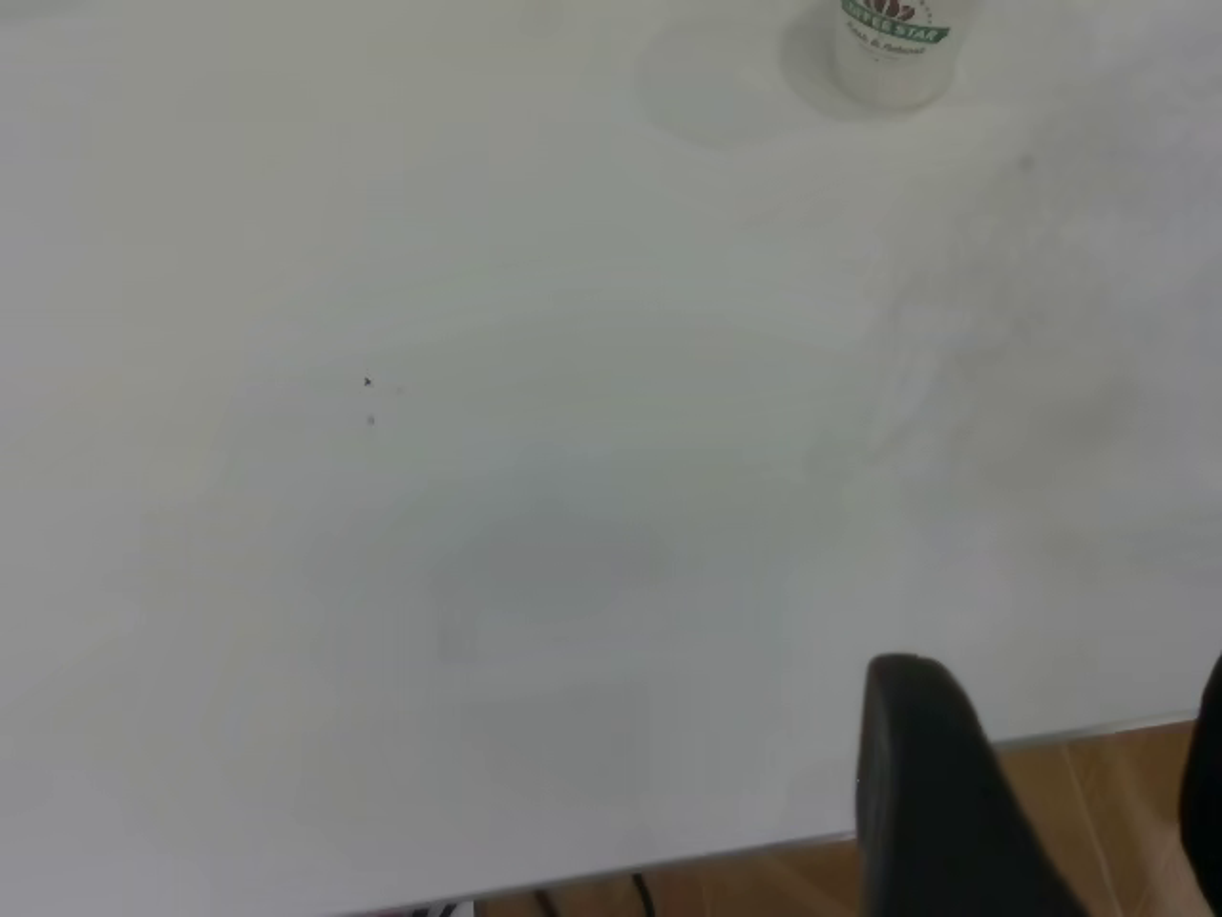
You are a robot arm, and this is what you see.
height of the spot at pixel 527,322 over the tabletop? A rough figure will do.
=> ~0 cm
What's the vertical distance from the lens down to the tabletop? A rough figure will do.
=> ~47 cm
